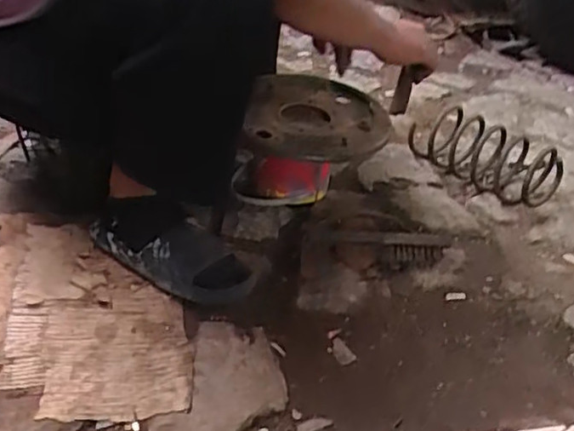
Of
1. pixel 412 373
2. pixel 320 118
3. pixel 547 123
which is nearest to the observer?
pixel 412 373

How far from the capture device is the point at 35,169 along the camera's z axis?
1.176 metres

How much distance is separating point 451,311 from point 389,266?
0.120 m

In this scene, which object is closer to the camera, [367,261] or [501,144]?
[367,261]

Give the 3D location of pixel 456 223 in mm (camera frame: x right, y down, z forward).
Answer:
(305, 15, 1178)

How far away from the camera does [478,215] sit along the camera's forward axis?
1206 mm

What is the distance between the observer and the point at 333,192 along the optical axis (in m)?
1.230

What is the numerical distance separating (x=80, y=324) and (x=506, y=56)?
1391mm

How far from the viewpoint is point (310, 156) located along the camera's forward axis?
102.6 cm

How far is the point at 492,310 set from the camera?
1012mm

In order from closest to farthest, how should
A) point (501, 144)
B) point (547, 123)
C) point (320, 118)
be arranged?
point (320, 118) → point (501, 144) → point (547, 123)

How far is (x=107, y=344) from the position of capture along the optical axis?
34.49 inches

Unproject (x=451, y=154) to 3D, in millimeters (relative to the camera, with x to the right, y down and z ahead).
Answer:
(336, -124, 1336)

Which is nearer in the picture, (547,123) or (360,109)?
(360,109)

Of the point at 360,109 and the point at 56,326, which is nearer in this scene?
the point at 56,326

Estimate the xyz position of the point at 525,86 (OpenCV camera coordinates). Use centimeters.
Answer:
(60.9, -33.0, 167.5)

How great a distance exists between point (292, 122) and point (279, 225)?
0.601 ft

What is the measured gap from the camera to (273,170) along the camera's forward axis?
3.687 feet

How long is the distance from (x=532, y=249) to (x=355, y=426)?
0.508 metres

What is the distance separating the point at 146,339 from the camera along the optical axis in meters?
0.890

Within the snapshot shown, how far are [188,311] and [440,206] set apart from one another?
517 millimetres

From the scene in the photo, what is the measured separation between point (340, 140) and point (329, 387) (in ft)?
1.351

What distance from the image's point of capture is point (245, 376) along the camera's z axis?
85.8cm
